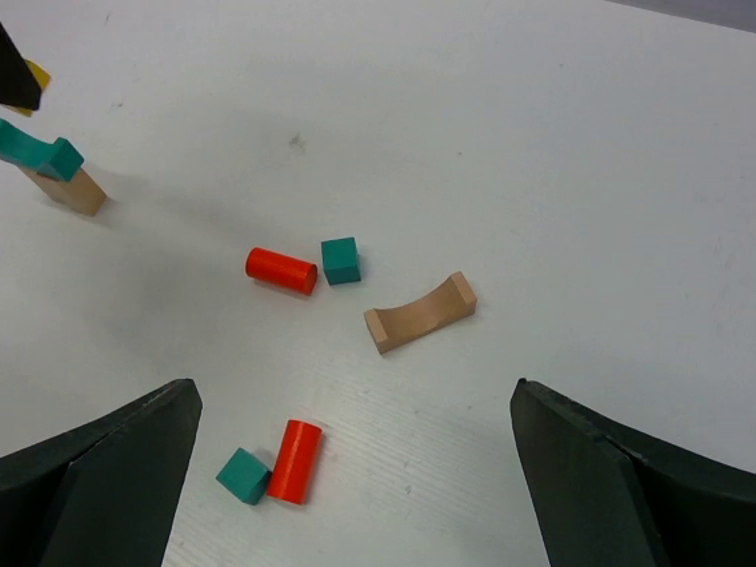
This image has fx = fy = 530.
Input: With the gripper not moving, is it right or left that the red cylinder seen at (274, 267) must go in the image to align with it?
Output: right
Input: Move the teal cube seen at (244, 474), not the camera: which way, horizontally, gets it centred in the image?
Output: right
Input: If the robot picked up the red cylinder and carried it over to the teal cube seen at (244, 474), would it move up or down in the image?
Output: down
